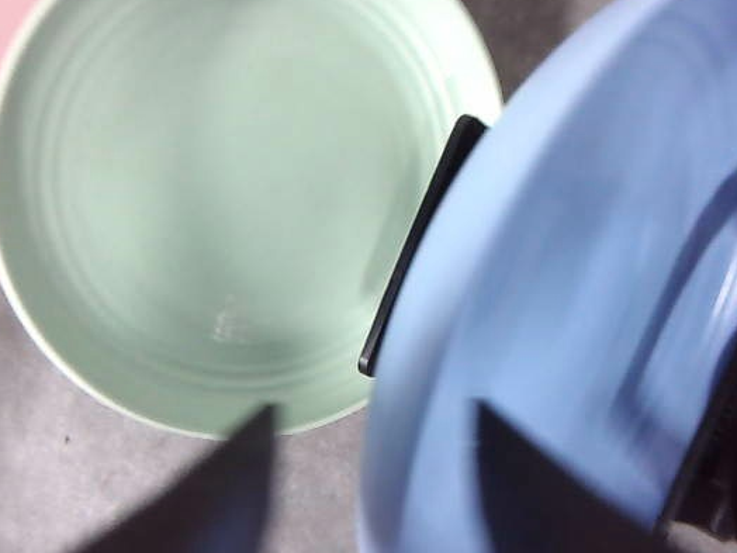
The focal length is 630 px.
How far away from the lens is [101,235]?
230 mm

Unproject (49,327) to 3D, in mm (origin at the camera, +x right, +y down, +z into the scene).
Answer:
(-108, 17, 217)

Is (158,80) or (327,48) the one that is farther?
(327,48)

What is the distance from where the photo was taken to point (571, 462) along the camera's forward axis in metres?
0.173

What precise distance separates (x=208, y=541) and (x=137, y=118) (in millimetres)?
180

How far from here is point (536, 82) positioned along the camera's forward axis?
0.365 ft

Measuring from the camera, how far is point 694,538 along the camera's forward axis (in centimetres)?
25.3

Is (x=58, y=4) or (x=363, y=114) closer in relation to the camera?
(x=58, y=4)

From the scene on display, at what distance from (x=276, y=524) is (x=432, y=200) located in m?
0.201

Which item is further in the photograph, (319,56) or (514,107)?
(319,56)

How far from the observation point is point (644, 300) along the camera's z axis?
0.176 m

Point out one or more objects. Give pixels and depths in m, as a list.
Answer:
- green plate (220, 201): 0.251 m
- blue plate (585, 286): 0.157 m

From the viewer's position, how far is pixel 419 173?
27.8 centimetres

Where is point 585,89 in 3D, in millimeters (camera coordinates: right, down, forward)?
(35, -30, 103)

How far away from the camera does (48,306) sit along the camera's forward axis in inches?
8.53

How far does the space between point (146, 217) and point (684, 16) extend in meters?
0.187

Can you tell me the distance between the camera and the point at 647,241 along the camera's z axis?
16.7 centimetres

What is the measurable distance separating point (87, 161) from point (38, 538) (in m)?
0.311
